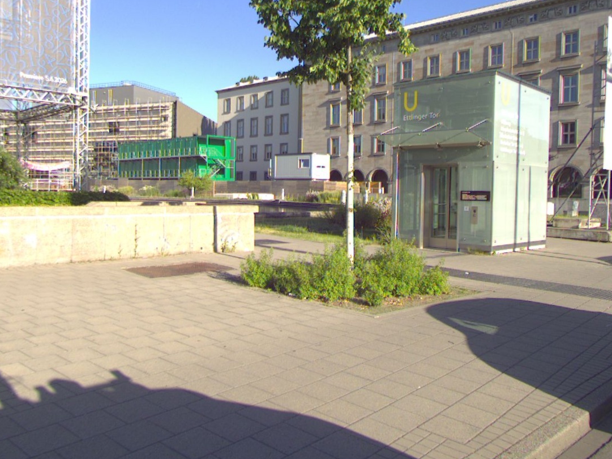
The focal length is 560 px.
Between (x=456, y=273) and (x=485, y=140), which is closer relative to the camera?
(x=456, y=273)

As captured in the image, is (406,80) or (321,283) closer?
(321,283)

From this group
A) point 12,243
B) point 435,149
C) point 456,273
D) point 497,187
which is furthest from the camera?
point 435,149

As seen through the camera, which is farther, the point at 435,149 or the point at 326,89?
the point at 326,89

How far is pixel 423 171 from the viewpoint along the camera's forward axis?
1494 centimetres

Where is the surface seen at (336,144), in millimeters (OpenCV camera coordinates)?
(3991, -11236, 77507)

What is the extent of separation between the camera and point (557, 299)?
8014mm

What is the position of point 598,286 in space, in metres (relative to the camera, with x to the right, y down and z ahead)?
(4.41, 0.82, 9.10)

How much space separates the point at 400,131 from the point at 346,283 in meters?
7.65

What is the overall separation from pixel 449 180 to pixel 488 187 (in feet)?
3.89

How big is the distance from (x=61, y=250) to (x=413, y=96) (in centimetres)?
990

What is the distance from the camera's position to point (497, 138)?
13671 millimetres

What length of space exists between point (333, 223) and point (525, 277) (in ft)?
32.6

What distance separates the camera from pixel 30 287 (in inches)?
270

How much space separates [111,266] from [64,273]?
100cm

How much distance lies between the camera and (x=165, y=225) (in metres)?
10.5

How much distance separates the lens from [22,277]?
753cm

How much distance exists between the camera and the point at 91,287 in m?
7.10

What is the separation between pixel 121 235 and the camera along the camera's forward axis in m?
9.80

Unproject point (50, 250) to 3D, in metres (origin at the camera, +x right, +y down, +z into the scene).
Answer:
(-4.18, 0.34, 8.85)

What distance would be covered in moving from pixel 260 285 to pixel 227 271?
3.91 feet

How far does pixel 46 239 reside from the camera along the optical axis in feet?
28.9

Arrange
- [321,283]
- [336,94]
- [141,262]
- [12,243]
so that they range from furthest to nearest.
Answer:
[336,94] > [141,262] > [12,243] > [321,283]
